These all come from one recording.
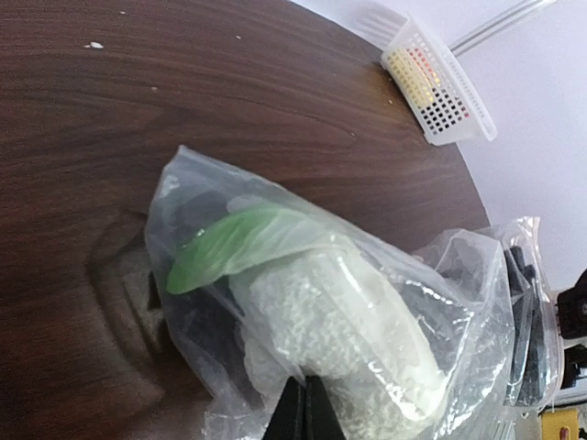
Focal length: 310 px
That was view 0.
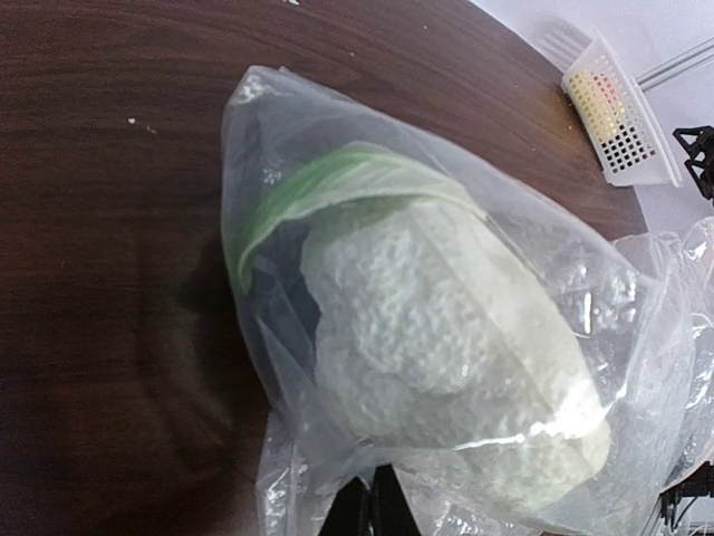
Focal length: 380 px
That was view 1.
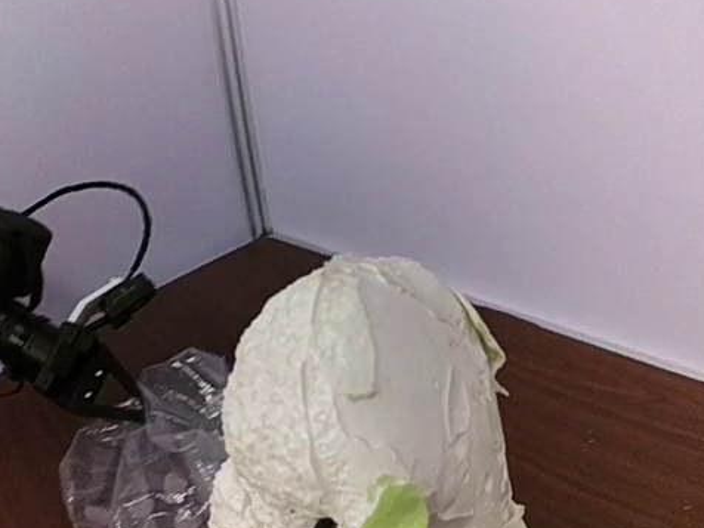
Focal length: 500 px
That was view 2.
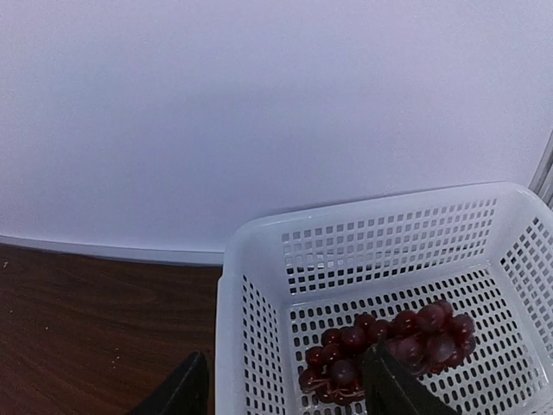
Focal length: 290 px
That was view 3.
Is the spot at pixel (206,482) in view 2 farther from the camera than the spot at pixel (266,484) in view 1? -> Yes
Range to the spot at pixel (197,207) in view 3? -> Approx. 33.5 centimeters
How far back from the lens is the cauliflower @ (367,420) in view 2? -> Approx. 8.7 centimeters
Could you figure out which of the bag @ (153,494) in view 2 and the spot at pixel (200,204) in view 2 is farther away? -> The spot at pixel (200,204) in view 2
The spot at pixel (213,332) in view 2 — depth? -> Approx. 62.5 centimeters
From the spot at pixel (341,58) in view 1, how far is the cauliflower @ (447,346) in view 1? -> Approx. 19.8 centimeters
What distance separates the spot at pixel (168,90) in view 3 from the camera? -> Approx. 24.4 centimeters
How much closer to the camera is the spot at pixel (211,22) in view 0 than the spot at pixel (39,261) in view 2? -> 13.9 centimeters
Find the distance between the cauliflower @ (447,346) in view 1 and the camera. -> Approx. 7.3 centimeters
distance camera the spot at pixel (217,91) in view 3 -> Approx. 24.3 centimeters
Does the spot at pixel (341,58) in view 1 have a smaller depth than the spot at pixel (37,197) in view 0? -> No
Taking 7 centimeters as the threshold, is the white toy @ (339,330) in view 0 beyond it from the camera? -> Yes
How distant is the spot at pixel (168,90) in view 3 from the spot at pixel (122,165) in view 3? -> Approx. 11.6 centimeters
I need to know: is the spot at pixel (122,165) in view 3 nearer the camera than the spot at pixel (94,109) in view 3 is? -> No
